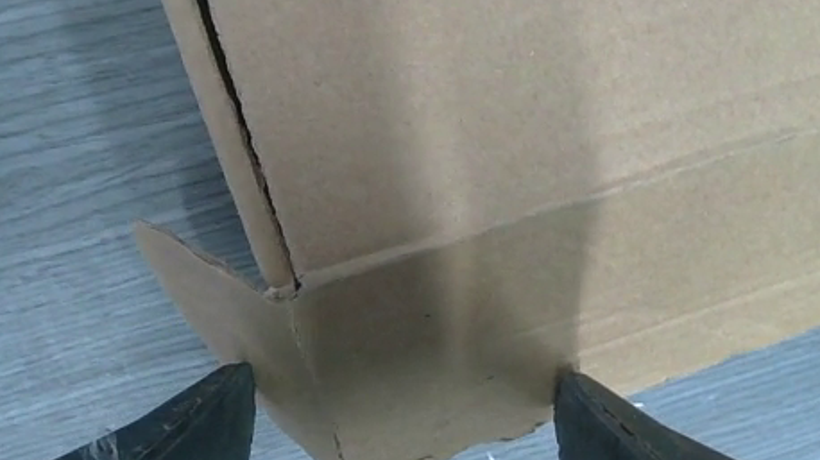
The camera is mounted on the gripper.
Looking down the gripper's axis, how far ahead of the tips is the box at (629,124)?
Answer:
About 13 mm.
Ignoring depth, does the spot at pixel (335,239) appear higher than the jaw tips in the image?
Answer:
Yes.
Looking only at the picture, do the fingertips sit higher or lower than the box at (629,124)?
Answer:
Lower.
